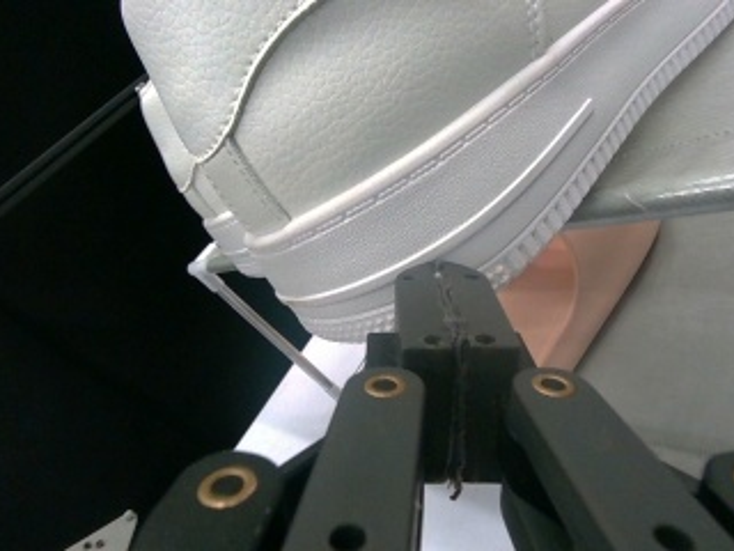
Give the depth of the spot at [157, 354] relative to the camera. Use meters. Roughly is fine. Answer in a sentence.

Along the camera's viewing axis, the spot at [157, 354] is 1.21 m out.

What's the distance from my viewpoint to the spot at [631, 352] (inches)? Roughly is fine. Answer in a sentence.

Relative to the camera, the spot at [631, 352] sits at a depth of 12 in.

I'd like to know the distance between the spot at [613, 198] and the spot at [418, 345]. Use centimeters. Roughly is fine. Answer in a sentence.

As the crow flies, the spot at [613, 198] to the spot at [418, 345] is 7 cm.

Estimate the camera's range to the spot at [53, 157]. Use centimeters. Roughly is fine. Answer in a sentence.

The z-distance from the camera to the spot at [53, 157] is 106 cm.

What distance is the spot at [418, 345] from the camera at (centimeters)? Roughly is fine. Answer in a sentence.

The distance from the camera to the spot at [418, 345] is 8 cm.

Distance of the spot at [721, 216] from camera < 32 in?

yes

